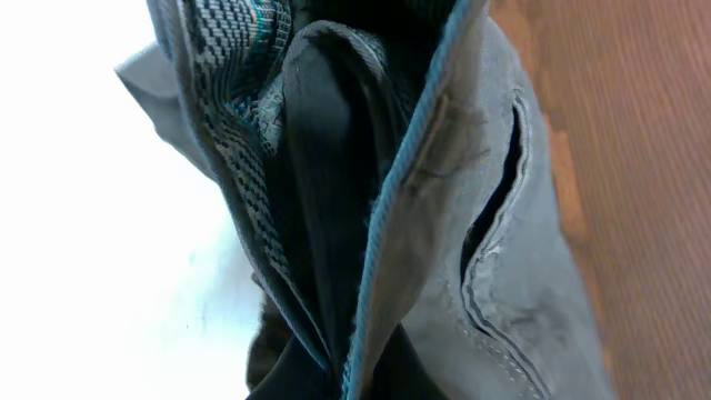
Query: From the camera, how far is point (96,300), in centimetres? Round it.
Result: 30 centimetres
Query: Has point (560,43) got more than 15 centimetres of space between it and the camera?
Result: Yes
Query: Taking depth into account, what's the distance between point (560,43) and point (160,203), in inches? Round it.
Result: 17 inches
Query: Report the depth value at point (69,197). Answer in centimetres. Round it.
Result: 30 centimetres
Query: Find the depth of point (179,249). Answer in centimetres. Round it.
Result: 36 centimetres
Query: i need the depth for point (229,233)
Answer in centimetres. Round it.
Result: 42 centimetres
